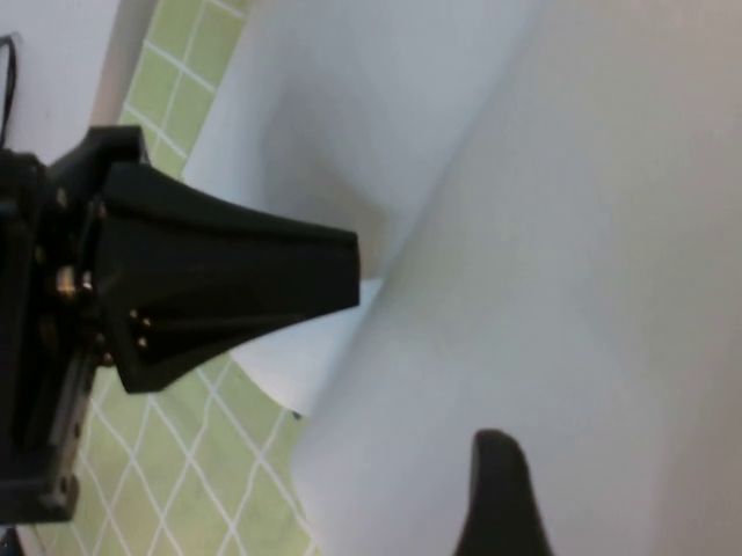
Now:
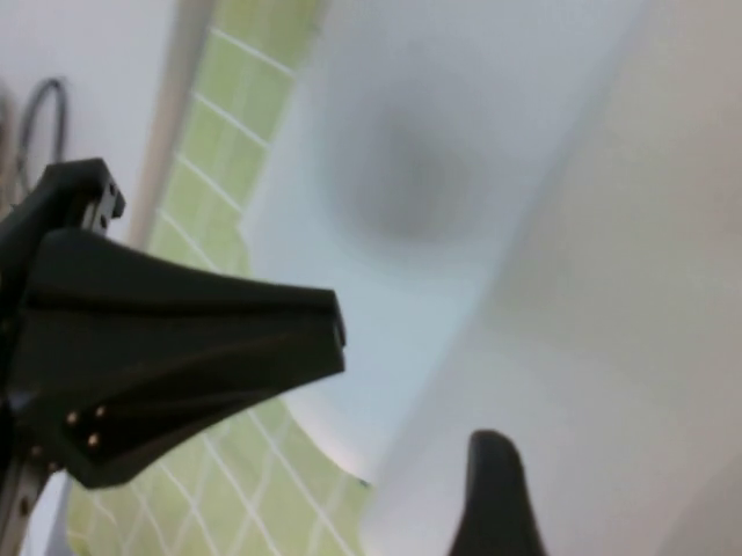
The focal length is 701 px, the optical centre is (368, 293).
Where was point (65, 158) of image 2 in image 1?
[14, 116]
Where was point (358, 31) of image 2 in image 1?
out of view
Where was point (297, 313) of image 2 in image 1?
moved
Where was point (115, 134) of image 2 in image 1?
[64, 89]
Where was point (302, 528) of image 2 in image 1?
[239, 471]
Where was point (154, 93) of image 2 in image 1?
[104, 45]
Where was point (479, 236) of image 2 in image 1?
[416, 164]
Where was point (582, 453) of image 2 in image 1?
[506, 369]
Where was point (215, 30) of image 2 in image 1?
out of view
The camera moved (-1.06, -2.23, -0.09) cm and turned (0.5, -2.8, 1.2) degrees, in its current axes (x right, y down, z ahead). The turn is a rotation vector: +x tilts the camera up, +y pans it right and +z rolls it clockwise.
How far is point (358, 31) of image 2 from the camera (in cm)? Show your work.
In image 1: out of view, so can't triangulate
Estimated depth ≈ 30.3 cm
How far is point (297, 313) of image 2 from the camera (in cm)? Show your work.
In image 1: it moved, so can't triangulate
Estimated depth ≈ 17.0 cm
